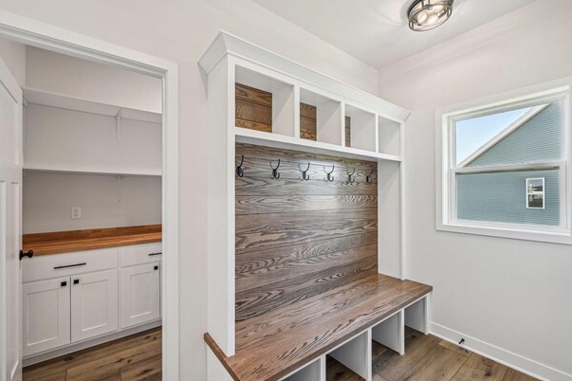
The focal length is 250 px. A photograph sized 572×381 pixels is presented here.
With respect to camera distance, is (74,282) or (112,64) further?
(74,282)

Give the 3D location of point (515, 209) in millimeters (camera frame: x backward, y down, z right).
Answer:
(-1948, 149, 1748)

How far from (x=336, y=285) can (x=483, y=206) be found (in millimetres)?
1393

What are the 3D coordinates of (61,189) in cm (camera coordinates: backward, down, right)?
(-239, -1, -215)

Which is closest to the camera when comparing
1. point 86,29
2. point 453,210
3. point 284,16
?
point 86,29

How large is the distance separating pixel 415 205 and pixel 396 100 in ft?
3.47

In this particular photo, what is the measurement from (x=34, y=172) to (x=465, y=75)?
3.85 m

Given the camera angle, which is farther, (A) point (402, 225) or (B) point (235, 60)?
(A) point (402, 225)

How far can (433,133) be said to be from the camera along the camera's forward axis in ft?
7.52

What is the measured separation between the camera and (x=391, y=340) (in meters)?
2.07

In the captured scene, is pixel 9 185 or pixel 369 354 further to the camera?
pixel 369 354

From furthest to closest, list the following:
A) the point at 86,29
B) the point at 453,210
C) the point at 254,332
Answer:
1. the point at 453,210
2. the point at 254,332
3. the point at 86,29

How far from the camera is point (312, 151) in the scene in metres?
1.90

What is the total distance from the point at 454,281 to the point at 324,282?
111 centimetres

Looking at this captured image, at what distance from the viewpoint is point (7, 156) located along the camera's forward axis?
1.36 meters

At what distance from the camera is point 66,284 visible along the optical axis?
201 centimetres

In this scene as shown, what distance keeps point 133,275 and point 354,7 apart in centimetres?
288

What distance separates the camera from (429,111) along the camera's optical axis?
2.31 meters

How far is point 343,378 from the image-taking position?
69.6 inches

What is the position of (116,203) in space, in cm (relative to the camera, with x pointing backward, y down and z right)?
(-268, 14, -182)

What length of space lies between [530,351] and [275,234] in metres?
1.98

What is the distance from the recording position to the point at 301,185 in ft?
6.57

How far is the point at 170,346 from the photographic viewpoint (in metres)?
1.42
